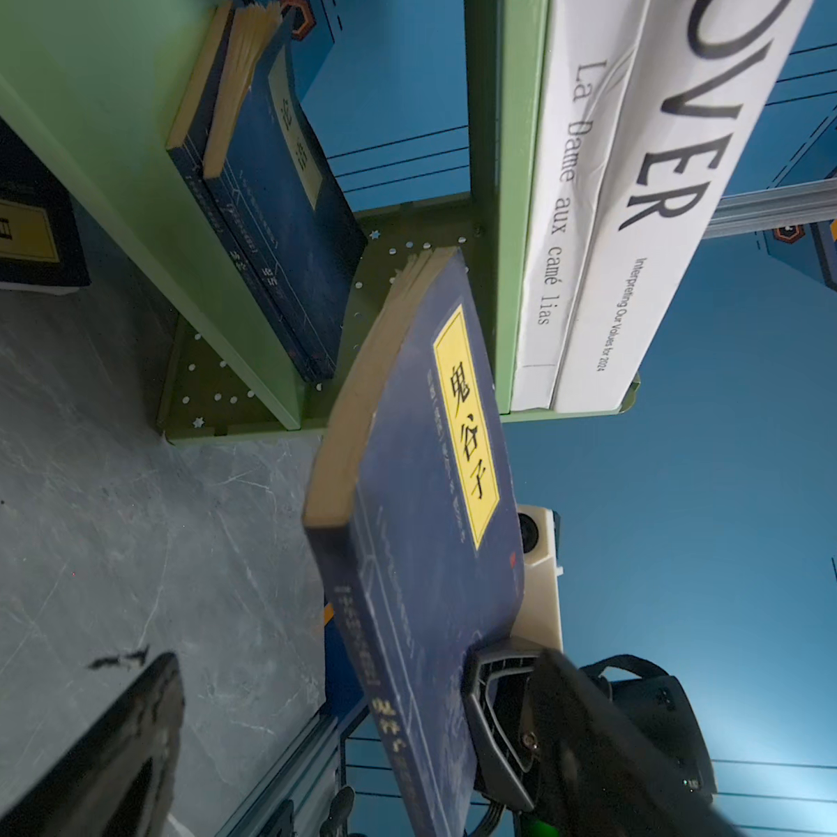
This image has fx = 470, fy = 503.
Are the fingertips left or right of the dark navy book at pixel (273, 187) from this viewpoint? right
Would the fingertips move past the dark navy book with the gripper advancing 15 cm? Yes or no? No.
